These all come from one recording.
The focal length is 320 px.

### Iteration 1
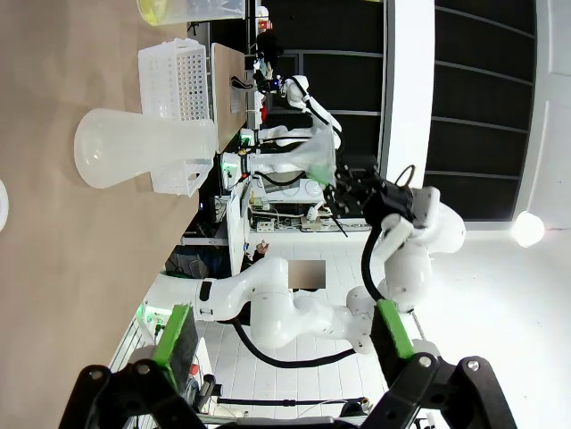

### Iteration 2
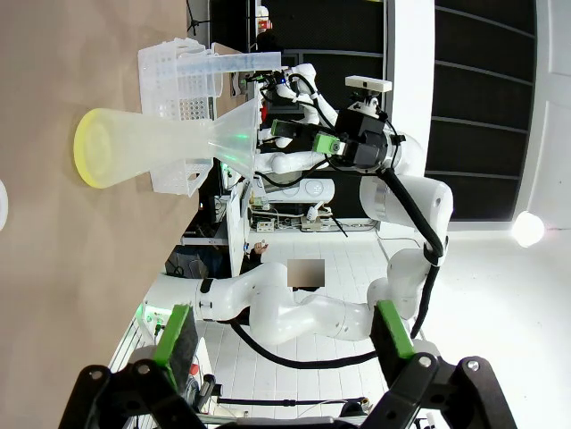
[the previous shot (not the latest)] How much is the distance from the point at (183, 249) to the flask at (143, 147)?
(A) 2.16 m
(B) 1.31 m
A
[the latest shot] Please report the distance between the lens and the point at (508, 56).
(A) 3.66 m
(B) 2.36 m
A

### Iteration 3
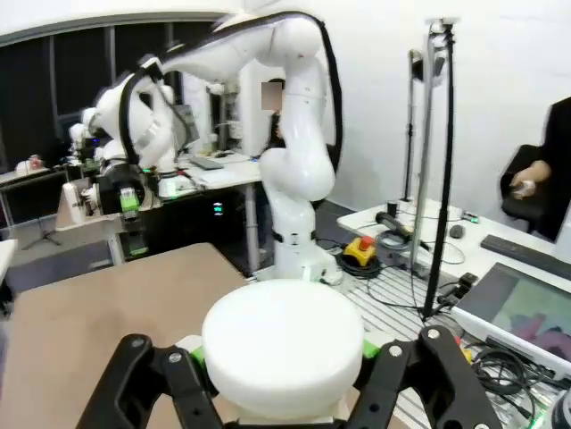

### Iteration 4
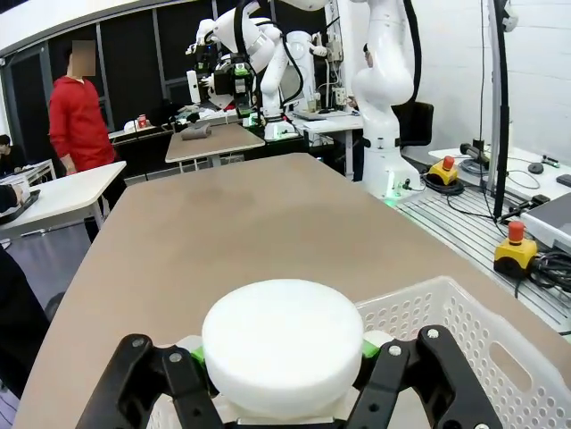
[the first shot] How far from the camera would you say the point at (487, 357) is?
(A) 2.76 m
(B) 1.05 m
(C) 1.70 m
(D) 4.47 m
A
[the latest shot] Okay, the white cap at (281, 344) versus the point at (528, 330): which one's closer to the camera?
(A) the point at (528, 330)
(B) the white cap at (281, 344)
B
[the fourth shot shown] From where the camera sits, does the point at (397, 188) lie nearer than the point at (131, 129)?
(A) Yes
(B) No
A
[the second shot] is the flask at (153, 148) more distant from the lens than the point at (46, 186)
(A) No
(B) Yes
B
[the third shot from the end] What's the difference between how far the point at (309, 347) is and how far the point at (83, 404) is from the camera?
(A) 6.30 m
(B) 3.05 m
B
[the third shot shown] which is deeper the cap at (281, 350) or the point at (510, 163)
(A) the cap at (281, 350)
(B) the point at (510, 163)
B
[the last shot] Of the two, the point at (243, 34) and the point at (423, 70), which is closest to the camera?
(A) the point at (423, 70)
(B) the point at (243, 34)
B
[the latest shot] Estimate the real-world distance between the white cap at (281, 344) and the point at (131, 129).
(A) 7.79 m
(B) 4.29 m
B
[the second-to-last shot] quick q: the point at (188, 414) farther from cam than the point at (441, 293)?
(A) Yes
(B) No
B
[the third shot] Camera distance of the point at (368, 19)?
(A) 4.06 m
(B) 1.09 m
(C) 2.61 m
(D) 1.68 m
C
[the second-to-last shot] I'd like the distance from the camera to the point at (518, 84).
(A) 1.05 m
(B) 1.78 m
B
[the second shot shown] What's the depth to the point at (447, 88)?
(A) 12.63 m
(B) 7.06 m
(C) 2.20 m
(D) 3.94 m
D
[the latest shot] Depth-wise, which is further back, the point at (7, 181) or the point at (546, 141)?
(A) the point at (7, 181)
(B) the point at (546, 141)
A
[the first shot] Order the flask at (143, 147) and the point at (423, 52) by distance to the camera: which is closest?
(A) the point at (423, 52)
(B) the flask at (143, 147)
B
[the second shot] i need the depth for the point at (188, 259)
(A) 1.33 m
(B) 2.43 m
B
